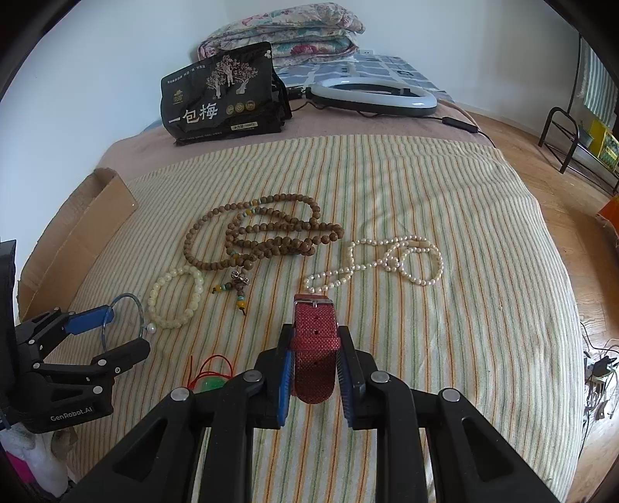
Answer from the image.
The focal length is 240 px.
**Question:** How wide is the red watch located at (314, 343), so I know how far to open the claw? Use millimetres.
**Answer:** 20 mm.

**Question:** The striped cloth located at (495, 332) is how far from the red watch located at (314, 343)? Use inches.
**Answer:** 5.6 in.

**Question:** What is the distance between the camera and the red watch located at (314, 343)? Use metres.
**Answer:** 0.100 m.

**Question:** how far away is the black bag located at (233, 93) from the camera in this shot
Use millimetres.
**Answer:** 281 mm.

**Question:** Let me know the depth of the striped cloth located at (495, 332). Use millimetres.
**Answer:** 135 mm.

